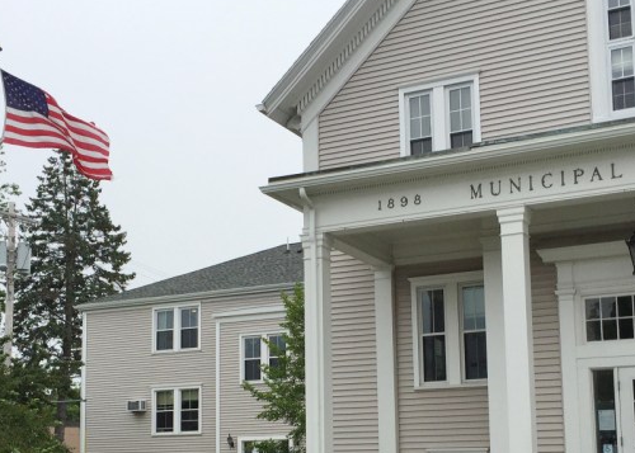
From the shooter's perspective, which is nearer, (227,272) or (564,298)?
(564,298)

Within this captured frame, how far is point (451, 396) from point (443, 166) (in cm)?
398

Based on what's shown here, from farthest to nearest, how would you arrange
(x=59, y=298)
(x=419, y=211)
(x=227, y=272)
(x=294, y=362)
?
(x=59, y=298) → (x=227, y=272) → (x=294, y=362) → (x=419, y=211)

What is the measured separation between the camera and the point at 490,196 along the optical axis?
43.8 ft

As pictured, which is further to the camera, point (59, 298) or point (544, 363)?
point (59, 298)

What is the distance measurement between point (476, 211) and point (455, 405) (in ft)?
11.6

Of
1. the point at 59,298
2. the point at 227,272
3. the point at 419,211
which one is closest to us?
the point at 419,211

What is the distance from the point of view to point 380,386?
51.3 ft

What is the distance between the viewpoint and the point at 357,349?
52.6 ft

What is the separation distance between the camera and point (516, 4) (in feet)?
49.0

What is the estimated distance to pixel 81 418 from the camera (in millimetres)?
36495

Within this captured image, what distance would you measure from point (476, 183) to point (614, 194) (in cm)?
187

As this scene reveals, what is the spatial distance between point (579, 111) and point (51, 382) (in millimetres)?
9210

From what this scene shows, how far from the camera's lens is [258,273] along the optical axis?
34475mm

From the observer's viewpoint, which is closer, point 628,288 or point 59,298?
point 628,288

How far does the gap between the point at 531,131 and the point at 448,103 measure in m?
1.46

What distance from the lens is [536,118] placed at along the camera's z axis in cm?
1457

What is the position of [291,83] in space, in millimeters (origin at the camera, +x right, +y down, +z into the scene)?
(-417, -2316, 16138)

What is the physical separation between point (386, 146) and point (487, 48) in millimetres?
2145

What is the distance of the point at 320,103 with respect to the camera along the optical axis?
16.3m

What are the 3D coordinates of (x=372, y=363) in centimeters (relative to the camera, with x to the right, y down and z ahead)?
(89, 221, 1586)

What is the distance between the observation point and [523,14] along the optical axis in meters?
14.9

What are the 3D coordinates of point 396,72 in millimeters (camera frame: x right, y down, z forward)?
(1261, -2433, 15780)
